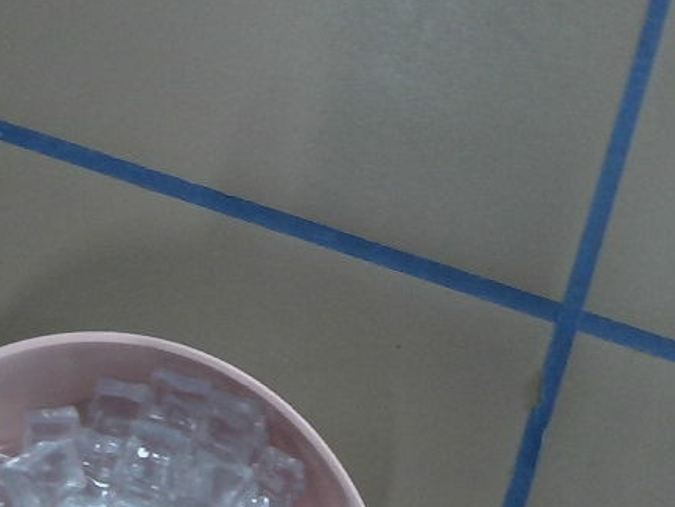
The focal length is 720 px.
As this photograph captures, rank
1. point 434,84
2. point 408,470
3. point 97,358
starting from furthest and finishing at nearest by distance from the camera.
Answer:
1. point 434,84
2. point 408,470
3. point 97,358

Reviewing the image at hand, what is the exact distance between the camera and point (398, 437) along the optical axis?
34.0 cm

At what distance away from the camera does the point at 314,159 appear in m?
0.35

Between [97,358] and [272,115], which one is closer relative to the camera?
[97,358]

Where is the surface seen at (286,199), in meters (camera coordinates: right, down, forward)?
(-0.025, -0.026, 0.352)

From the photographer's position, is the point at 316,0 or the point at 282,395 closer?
the point at 282,395

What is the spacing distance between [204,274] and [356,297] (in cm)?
7.5

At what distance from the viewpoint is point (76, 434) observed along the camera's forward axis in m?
0.28

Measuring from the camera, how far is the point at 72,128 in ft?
1.15

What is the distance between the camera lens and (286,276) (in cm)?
34.8

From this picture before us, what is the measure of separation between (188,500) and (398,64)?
22.8cm

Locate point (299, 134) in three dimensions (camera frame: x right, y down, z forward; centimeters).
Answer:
(-1.9, -5.9, 35.7)

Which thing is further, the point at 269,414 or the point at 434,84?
the point at 434,84

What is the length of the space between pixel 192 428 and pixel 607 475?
0.20m

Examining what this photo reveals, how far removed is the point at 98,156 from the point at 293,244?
10.6 cm

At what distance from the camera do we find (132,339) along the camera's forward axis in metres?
0.24

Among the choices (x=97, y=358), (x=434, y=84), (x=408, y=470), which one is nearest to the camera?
(x=97, y=358)

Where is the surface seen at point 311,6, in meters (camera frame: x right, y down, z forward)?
(-0.013, -0.125, 0.365)

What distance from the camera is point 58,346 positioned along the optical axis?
243 millimetres

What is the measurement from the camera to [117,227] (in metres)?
0.35

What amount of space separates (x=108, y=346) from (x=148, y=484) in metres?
0.06

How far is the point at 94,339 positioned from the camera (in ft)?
0.80

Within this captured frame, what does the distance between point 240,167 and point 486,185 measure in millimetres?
120
